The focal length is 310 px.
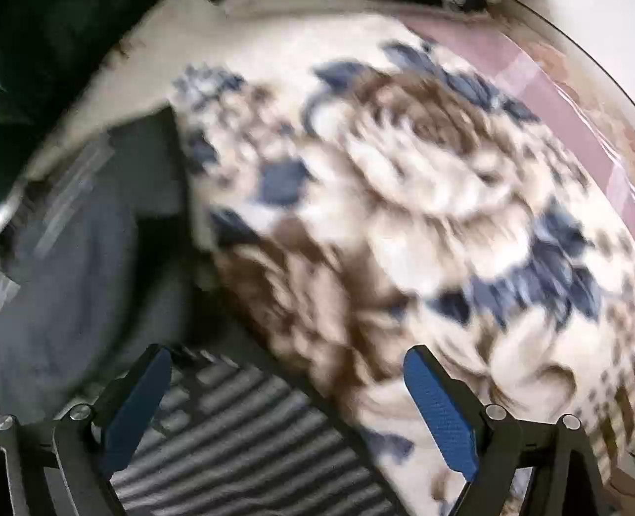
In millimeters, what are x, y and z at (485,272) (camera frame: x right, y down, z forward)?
(141, 12, 224)

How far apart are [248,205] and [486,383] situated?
260 millimetres

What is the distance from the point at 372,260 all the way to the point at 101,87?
1.420 feet

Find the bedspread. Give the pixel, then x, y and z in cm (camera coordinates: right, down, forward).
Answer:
[437, 223], at (10.0, -2.8, 23.6)

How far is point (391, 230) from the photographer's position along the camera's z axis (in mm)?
242

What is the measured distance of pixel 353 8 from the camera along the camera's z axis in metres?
0.270

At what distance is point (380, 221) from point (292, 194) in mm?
79

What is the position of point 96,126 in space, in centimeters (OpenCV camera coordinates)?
(-28.2, -17.4, 28.8)

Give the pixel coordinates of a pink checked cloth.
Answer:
(560, 91)

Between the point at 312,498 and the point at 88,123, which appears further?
the point at 88,123

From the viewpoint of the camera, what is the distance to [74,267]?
25.4 centimetres

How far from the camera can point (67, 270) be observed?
10.05 inches

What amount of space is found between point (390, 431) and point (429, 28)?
41.2 centimetres

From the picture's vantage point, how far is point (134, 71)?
29.6 centimetres

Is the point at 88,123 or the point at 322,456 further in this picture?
the point at 88,123

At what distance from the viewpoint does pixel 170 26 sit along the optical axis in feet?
0.995

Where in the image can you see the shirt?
(239, 471)

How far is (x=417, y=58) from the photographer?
25.3 centimetres

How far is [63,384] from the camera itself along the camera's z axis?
240 millimetres
